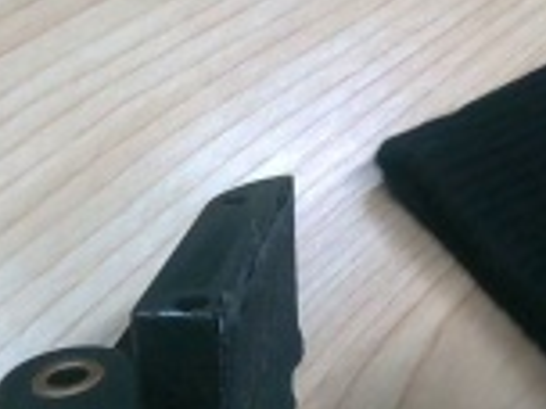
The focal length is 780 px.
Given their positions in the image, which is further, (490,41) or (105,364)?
(490,41)

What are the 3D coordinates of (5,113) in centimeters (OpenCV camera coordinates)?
(-4.7, -1.6, 15.1)

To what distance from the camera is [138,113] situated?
0.502 feet

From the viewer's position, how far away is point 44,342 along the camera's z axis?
4.96 inches

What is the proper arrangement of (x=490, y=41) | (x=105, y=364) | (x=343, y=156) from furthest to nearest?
(x=490, y=41) → (x=343, y=156) → (x=105, y=364)

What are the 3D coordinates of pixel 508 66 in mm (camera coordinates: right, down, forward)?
(53, -31, 169)

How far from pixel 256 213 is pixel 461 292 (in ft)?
0.185

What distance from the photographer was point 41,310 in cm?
12.9

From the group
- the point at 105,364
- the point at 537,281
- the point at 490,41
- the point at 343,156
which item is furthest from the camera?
the point at 490,41

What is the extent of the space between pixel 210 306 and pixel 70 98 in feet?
0.300

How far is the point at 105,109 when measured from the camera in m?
0.153

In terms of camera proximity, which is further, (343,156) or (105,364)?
(343,156)

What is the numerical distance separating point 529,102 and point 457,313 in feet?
0.171

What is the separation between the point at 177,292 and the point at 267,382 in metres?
0.017

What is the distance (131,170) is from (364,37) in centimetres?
5.9

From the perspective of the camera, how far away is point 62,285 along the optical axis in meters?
0.132

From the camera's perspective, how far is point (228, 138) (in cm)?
15.1

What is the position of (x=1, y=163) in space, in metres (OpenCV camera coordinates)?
(-0.046, -0.007, 0.144)

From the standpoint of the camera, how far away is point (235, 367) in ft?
0.245

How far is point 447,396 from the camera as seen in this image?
0.124 meters

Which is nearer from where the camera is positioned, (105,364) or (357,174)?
(105,364)

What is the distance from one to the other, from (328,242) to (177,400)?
0.225 feet

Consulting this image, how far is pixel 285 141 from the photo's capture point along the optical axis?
0.152 metres
